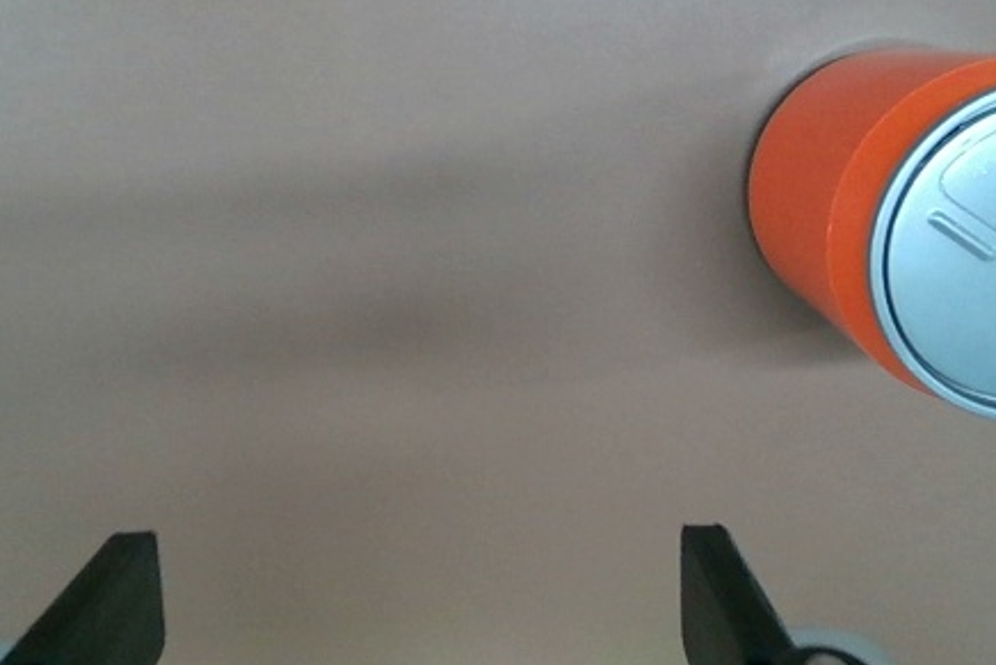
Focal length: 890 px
> How far to the left or right of where the gripper is pointing is the can @ column 990, row 215?
Options: left by 24.8 centimeters | right by 24.8 centimeters
right by 24.8 centimeters
> Tell me the along-axis distance from the gripper's tips to the can @ column 990, row 215.
Options: 11.5 centimeters | 51.6 centimeters | 24.4 centimeters
24.4 centimeters
> How far above or below the gripper's pointing line does the can @ column 990, row 215 sit in the in-hand camera?
Options: down by 3.3 centimeters | up by 3.3 centimeters
up by 3.3 centimeters
